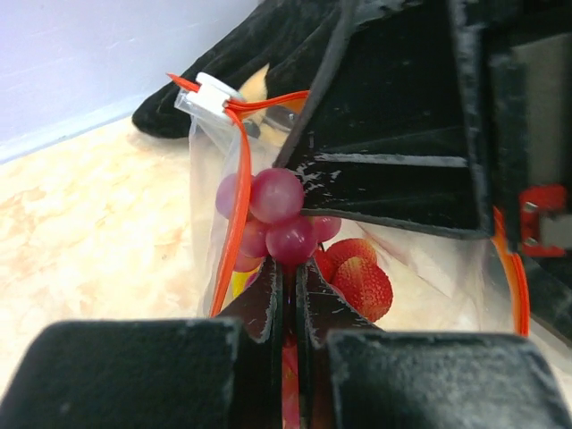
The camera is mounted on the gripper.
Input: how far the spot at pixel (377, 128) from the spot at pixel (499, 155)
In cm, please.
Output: 3.3 centimeters
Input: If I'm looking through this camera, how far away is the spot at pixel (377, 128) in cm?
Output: 9.6 centimeters
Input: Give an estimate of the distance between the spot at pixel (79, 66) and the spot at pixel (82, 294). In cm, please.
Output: 33.3 centimeters
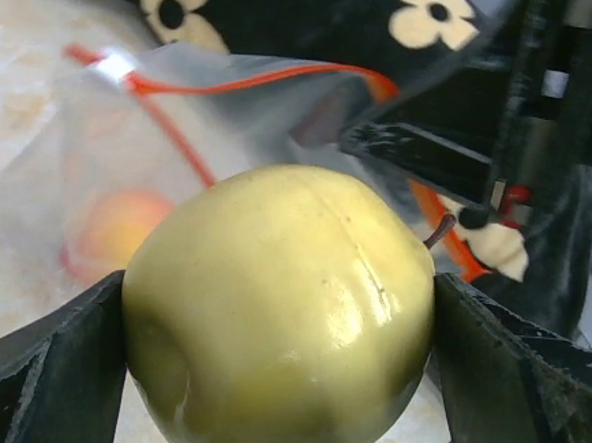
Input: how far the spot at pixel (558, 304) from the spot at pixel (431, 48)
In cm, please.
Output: 27.5 centimeters
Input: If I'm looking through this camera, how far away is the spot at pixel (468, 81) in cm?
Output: 21.3 centimeters
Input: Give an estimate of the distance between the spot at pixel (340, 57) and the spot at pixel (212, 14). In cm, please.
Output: 13.0 centimeters
